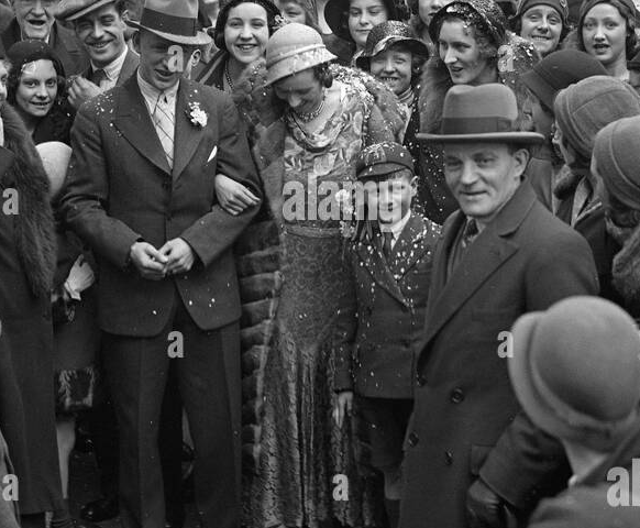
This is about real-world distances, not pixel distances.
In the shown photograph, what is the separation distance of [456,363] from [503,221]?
42cm

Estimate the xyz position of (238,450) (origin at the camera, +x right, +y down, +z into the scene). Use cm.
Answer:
(-31, 71, 651)

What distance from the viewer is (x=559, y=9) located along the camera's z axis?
7831 mm

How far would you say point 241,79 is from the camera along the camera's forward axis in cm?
699

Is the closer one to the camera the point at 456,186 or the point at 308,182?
the point at 456,186

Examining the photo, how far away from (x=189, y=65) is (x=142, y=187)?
854 mm

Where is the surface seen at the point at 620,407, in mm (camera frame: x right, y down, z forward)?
(659, 314, 3742)

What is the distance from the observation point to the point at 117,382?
6.49 meters

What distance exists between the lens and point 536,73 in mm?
6540

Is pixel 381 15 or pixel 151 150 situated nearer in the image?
pixel 151 150

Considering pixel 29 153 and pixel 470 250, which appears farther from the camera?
pixel 29 153

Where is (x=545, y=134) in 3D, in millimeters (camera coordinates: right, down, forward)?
(868, -496, 6561)

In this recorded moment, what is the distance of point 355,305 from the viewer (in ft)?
21.1

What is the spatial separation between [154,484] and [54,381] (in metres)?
0.58

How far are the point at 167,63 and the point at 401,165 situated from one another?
3.41 ft

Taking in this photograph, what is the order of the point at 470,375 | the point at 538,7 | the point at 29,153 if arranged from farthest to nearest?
the point at 538,7
the point at 29,153
the point at 470,375

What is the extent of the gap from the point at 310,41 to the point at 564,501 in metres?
3.51

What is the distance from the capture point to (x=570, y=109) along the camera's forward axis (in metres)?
5.70

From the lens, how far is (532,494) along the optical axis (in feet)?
14.7

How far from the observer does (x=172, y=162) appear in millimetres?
6404

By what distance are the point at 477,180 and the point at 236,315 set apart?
74.8 inches

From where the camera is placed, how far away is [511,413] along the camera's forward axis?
186 inches

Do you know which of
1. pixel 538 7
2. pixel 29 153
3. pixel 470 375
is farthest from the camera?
pixel 538 7
